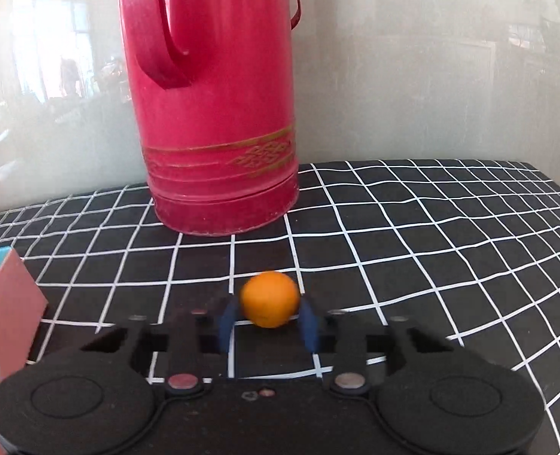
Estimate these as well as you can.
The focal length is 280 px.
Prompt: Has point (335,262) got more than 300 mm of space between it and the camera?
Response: No

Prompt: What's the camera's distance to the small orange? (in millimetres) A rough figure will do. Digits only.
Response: 128

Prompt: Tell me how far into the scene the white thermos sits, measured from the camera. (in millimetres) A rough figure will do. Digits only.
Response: No white thermos in view

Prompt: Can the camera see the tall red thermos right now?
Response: Yes

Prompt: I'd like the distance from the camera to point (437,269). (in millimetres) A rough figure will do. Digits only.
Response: 185

